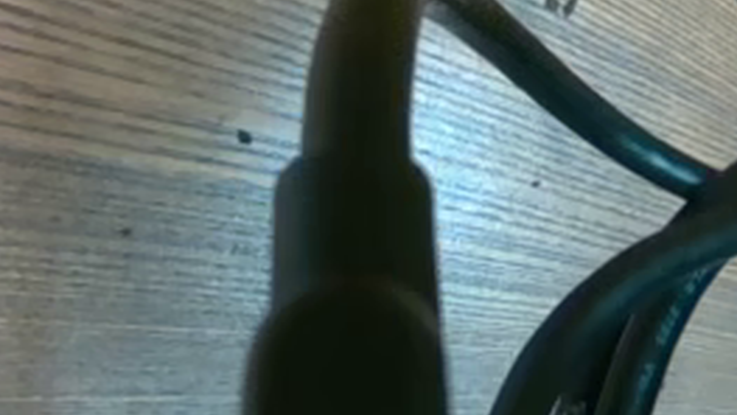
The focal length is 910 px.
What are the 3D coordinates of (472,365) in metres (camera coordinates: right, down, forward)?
(0.029, 0.043, 0.246)

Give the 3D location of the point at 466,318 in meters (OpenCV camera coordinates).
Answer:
(0.026, 0.029, 0.238)

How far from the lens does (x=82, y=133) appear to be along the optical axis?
16.5cm

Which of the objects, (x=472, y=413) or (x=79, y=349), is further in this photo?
(x=472, y=413)

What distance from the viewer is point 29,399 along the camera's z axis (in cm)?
17.4

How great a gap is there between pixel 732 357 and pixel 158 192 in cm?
25.0

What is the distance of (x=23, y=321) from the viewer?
0.17 m

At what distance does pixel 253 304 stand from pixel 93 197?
1.70 inches

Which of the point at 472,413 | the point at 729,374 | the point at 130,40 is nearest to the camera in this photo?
the point at 130,40

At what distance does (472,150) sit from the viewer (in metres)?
0.22

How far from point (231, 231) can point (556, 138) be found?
96 millimetres

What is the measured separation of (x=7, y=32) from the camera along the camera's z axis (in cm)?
15.3

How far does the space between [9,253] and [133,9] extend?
4.7 centimetres

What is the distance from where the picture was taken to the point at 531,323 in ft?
0.84

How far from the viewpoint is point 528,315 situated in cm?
25.4

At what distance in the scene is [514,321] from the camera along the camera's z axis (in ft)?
0.82

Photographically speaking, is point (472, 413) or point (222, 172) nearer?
point (222, 172)

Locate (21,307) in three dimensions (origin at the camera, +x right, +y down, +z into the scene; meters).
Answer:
(-0.060, 0.018, 0.168)

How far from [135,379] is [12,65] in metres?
0.07

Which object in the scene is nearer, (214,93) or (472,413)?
(214,93)

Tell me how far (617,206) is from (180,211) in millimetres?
139

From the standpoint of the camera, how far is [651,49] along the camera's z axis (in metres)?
0.25

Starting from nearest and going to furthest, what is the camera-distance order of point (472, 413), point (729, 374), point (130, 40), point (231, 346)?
point (130, 40) → point (231, 346) → point (472, 413) → point (729, 374)
